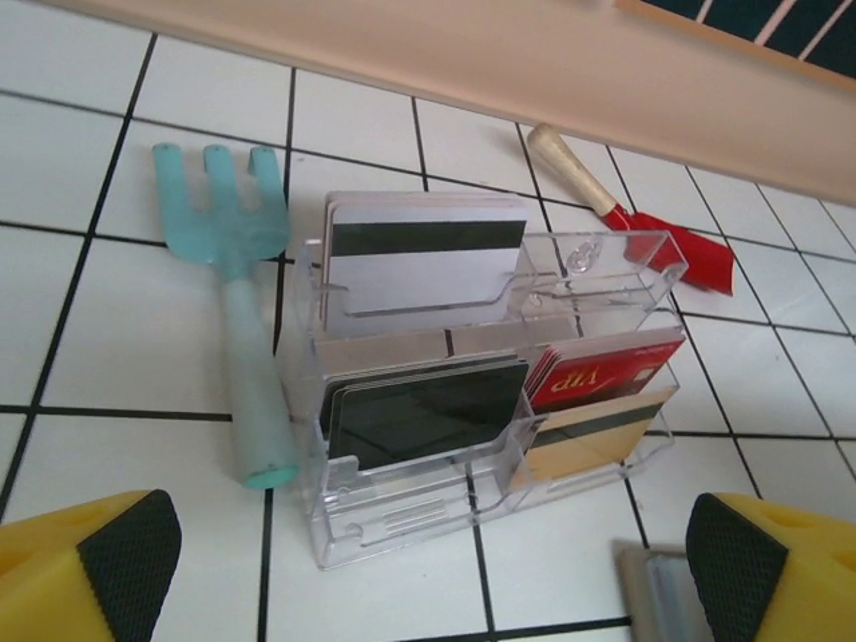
Q1. Answer left or right: which side of the teal plastic rake located at (249, 336) is the hand on in the photo?
A1. right

Q2. Based on the image, should the gripper go right or left to steer clear of the red toy shovel located at (705, 261)?
A2. left

Q3. Compared with the pale grey card located at (421, 260), which side is the red card located at (609, 369) on in the image, left or right?
A3. right

Q4. is the tan card located at (589, 435) on the left of the claw? (Y/N)
A4. N

Q5. Take the red toy shovel located at (705, 261) as the reference point: in the frame, is the tan card located at (589, 435) up or down from it?
A5. down

Q6. With respect to the camera, is the tan card located at (589, 435) moved farther or closer when it's brought to the red toy shovel located at (705, 261)?
A6. farther

Q7. With respect to the camera, is the teal plastic rake located at (249, 336) moved farther or closer when it's brought to the red toy shovel located at (705, 261)?
A7. farther

